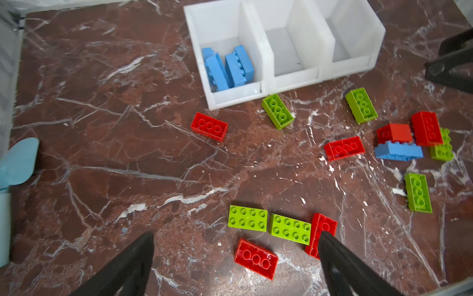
foreground pick, the green lego at (363, 111) vs the red cube lego at (322, 223): the red cube lego
breadth of the green lego at (363, 111): 4.2cm
the green lego at (363, 111) longest visible dimension: 6.8cm
the blue lego at (395, 151) distance to camera: 30.5cm
